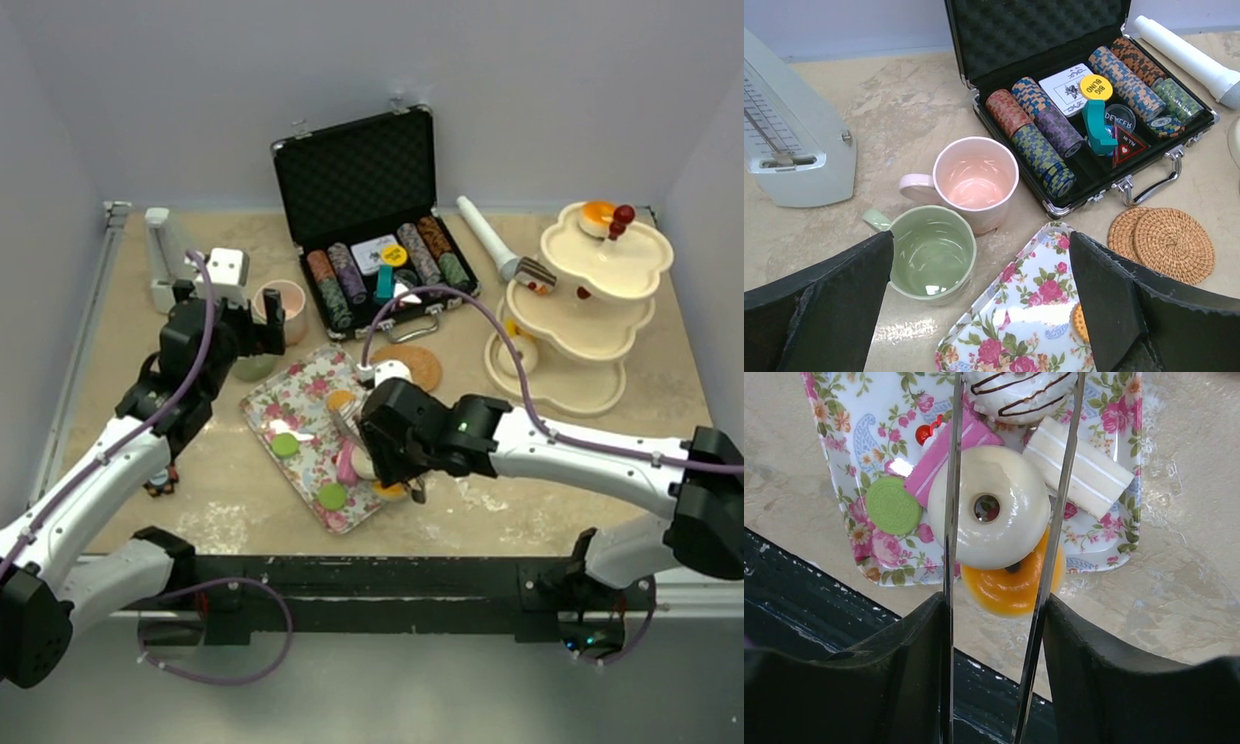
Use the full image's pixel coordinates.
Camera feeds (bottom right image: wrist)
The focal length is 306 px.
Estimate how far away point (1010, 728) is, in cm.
29.4
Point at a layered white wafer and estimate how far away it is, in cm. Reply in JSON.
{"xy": [1077, 457], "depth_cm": 18.0}
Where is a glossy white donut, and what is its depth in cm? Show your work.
Pixel: (990, 515)
Endpoints: (1000, 568), (1007, 448)
Size in the image = √((1007 − 1000)² + (568 − 448)²) = 120 px
Physical size ≈ 6.6 cm
Depth = focal length × physical size / size in the image = 306 × 6.6 / 120 = 16.8 cm
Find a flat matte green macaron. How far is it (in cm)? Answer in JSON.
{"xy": [893, 505], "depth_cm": 22.7}
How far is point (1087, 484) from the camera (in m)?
0.18
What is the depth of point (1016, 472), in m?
0.16
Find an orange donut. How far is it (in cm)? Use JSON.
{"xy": [1011, 587], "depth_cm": 19.7}
